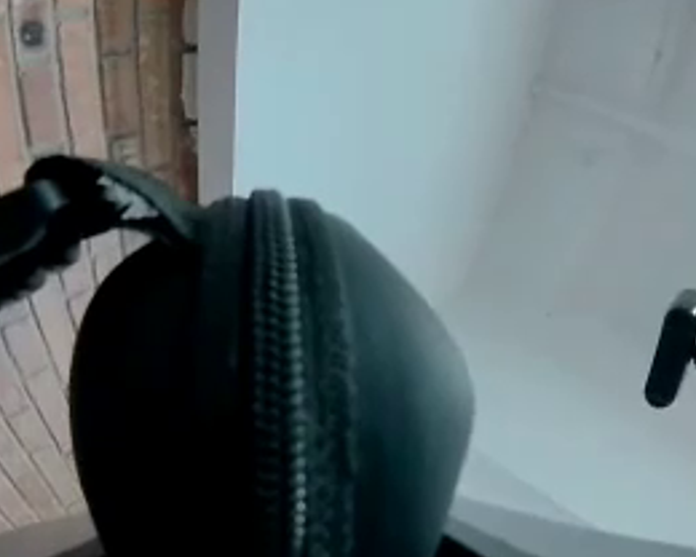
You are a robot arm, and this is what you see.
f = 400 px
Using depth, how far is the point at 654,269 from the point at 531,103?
Roughly 95.5 cm in a straight line.
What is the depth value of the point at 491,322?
That's 203.2 cm.
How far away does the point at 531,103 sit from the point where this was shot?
That's 176.7 cm.
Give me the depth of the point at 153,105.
Roughly 55.1 cm.
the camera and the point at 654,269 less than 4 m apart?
yes
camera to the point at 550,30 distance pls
Depth: 158.3 cm.
